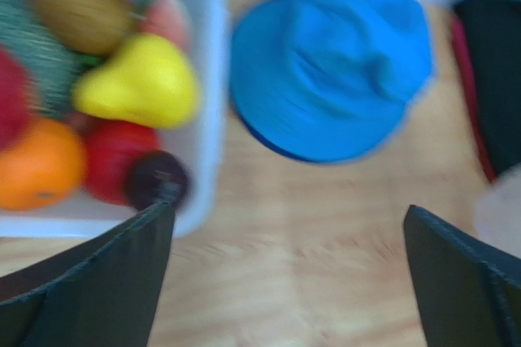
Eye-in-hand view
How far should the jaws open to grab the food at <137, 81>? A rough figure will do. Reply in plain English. Roughly 0.08 metres.
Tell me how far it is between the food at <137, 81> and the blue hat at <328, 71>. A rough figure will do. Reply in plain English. About 0.19 metres apart.
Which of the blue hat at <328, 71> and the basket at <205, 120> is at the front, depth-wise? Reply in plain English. The basket, I think.
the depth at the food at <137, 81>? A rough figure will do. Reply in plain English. Approximately 0.31 metres.
